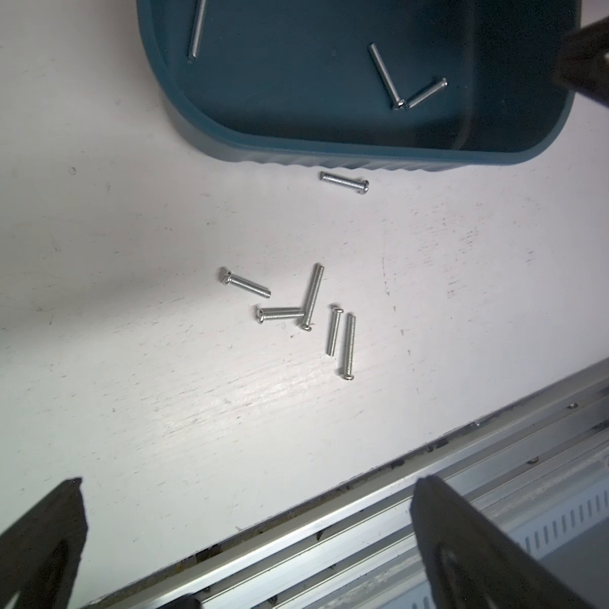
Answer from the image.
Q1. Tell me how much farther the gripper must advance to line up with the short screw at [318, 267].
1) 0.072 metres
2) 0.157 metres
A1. 2)

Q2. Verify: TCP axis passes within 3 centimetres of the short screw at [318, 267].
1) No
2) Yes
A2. 1)

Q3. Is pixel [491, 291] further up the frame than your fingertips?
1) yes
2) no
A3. 1)

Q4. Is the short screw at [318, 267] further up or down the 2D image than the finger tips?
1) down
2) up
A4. 2)

